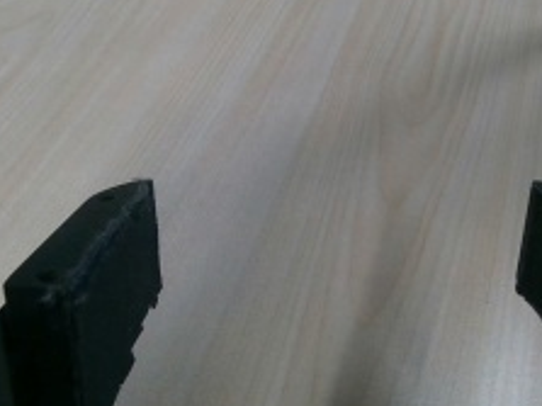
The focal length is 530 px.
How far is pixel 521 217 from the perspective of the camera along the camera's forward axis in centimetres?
17.2

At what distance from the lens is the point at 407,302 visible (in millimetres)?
156

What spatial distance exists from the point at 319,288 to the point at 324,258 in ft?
0.033

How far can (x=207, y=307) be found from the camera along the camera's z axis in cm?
15.6

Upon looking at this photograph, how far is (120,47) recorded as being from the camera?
0.719 feet

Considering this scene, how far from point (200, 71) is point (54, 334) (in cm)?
15.9

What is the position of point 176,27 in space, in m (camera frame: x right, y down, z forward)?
(-0.041, -0.075, 0.226)

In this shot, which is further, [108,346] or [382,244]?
[382,244]

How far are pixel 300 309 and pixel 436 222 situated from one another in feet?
0.179

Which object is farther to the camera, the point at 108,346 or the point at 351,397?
the point at 351,397

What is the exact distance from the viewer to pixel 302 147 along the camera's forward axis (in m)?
0.189

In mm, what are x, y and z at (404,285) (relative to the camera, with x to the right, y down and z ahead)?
(41, 25, 159)

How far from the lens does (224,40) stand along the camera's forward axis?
0.727 feet

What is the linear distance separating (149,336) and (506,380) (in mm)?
99

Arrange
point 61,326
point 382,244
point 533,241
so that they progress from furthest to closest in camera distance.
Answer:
point 382,244
point 533,241
point 61,326

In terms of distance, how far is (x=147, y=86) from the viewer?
20.6cm

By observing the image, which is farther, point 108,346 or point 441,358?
point 441,358

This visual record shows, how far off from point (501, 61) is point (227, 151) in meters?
0.123

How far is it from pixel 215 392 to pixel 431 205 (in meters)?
0.091

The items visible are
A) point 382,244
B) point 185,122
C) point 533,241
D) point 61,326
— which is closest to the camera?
point 61,326

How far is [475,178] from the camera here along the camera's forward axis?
181 mm

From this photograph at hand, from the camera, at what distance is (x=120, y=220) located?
8.4cm

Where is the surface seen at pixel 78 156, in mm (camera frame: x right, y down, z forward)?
(-67, -16, 187)
